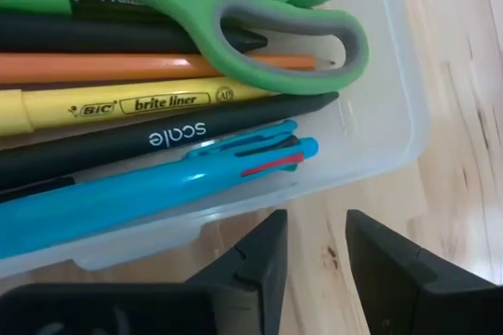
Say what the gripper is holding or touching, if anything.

Nothing between its fingers

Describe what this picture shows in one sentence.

A clear plastic container holding pens, an orange pencil, a yellow highlighter and green-handled scissors sits on a wood-patterned surface, with black gripper fingers in front of it.

For alignment with the orange pencil @ 101,68, how much vertical motion in the tool frame does the gripper need?

up by 5.3 cm

